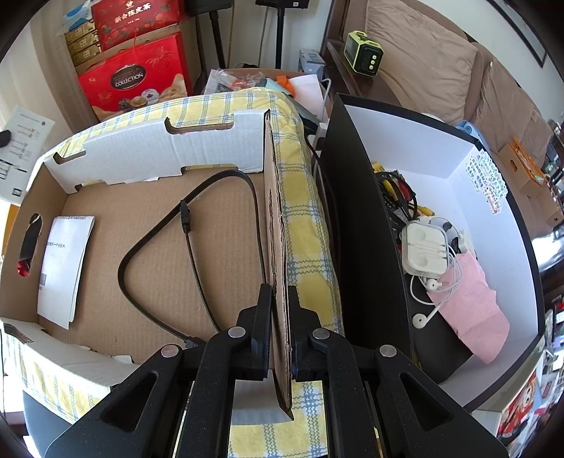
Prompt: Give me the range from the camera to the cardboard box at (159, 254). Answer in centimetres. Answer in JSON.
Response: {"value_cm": 14.9}

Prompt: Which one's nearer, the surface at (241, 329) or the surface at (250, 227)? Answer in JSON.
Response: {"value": "surface at (241, 329)"}

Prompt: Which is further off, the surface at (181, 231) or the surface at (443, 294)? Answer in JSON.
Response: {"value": "surface at (443, 294)"}

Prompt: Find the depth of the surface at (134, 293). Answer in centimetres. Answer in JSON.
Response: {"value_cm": 13.4}

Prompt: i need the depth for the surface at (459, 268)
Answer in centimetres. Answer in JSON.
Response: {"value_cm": 19.6}

